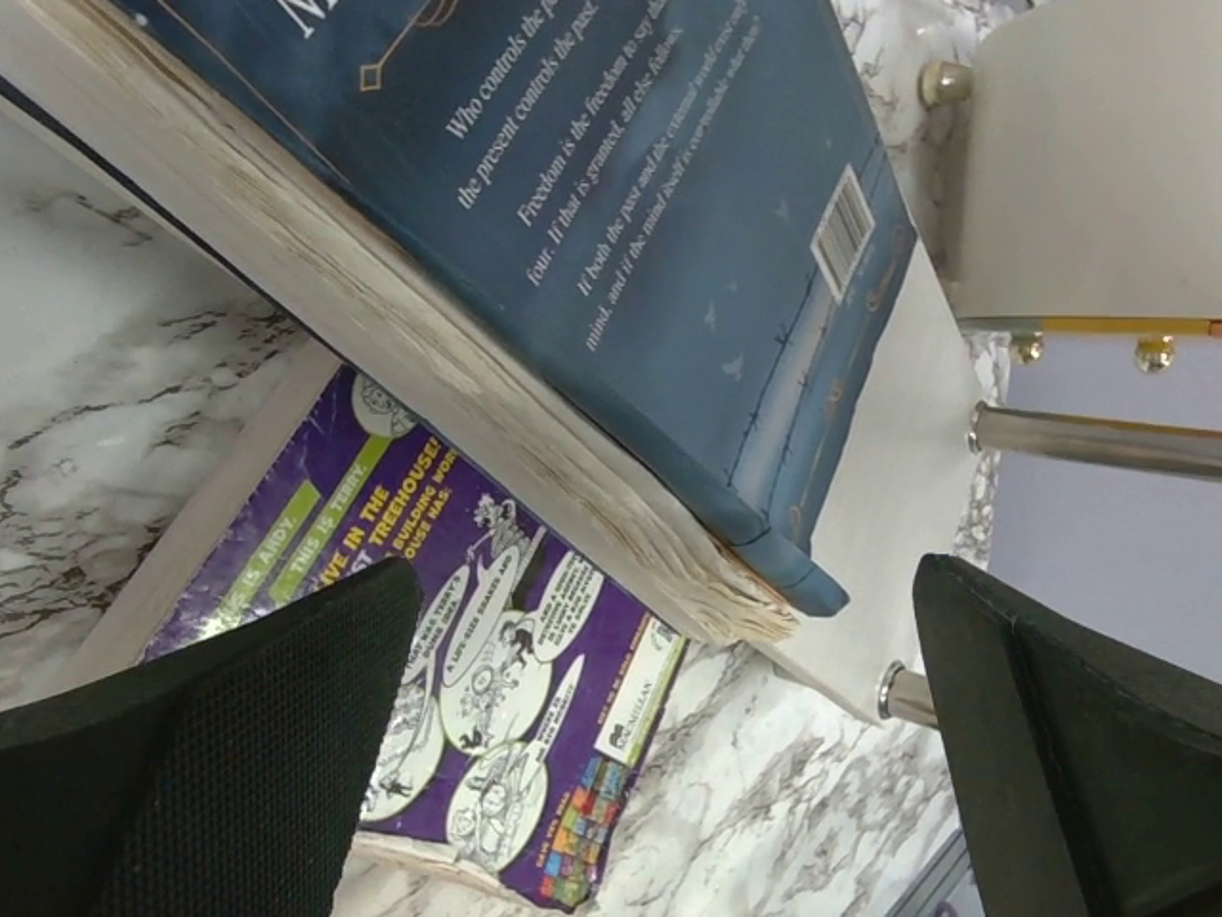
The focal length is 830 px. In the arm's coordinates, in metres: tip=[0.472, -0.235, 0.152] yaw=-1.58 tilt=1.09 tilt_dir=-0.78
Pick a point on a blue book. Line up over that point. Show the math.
Blue book: at (615, 157)
Spot straight below the gripper: (333, 493)
Error right in the image ≈ 0.003 m
Error up in the image ≈ 0.073 m
Image right, in the arm's axes = (cos(yaw), sin(yaw)) = (cos(-1.58), sin(-1.58)) = (-0.009, -1.000)
Image up, in the arm's axes = (-sin(yaw), cos(yaw)) = (1.000, -0.009)
Move = error right · image right + error up · image up = 0.003 · (-0.009, -1.000) + 0.073 · (1.000, -0.009) = (0.073, -0.004) m
New position = tip + move = (0.472, -0.235) + (0.073, -0.004) = (0.545, -0.239) m
Distance to move = √(0.073² + (-0.004)²) = 0.073 m
Lined up already (within 0.02 m)? 0.073 ≥ 0.02, so no
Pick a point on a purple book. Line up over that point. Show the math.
Purple book: at (543, 663)
Spot straight below the gripper: (333, 493)
Error right in the image ≈ 0.072 m
Error up in the image ≈ -0.073 m
Image right, in the arm's axes = (cos(yaw), sin(yaw)) = (cos(-1.58), sin(-1.58)) = (-0.009, -1.000)
Image up, in the arm's axes = (-sin(yaw), cos(yaw)) = (1.000, -0.009)
Move = error right · image right + error up · image up = 0.072 · (-0.009, -1.000) + (-0.073) · (1.000, -0.009) = (-0.074, -0.071) m
New position = tip + move = (0.472, -0.235) + (-0.074, -0.071) = (0.398, -0.306) m
Distance to move = √((-0.074)² + (-0.071)²) = 0.103 m
Lined up already (within 0.02 m)? 0.103 ≥ 0.02, so no
